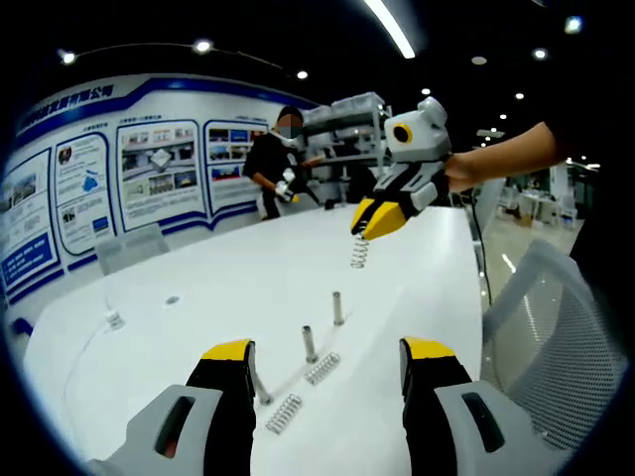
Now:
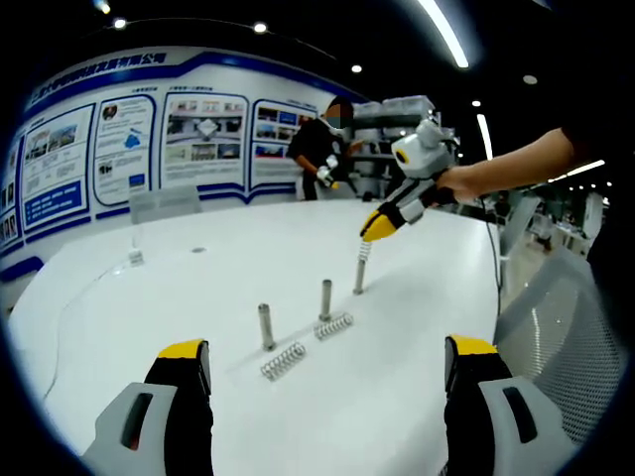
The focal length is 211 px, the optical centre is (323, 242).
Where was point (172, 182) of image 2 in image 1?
[135, 221]
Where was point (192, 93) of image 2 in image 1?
[142, 124]
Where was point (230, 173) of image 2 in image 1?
[190, 201]
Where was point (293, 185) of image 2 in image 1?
[254, 204]
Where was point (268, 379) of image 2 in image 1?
[274, 435]
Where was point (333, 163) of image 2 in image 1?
[290, 176]
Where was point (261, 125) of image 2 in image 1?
[213, 147]
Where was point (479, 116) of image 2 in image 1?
hidden
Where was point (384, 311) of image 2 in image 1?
[369, 339]
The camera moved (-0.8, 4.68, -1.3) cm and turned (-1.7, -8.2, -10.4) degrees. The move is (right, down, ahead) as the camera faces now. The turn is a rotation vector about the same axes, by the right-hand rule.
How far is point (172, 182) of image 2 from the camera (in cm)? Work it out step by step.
Same point in image 1: (135, 221)
Lens distortion: too large to triangulate
Estimated depth ≈ 162.9 cm
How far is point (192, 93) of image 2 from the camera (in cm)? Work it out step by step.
Same point in image 1: (142, 124)
Lens distortion: too large to triangulate
Estimated depth ≈ 142.6 cm
